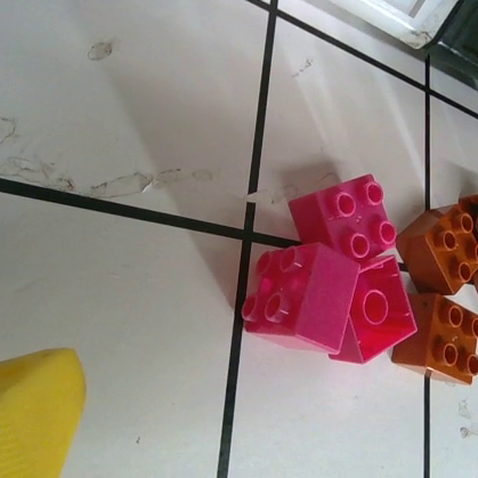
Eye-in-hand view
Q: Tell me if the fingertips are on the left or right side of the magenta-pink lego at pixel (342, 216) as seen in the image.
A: left
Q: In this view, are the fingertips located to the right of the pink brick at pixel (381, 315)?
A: no
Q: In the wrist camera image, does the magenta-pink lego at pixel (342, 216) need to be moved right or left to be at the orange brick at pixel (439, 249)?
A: right
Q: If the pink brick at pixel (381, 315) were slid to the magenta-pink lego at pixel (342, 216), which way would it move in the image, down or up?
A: up
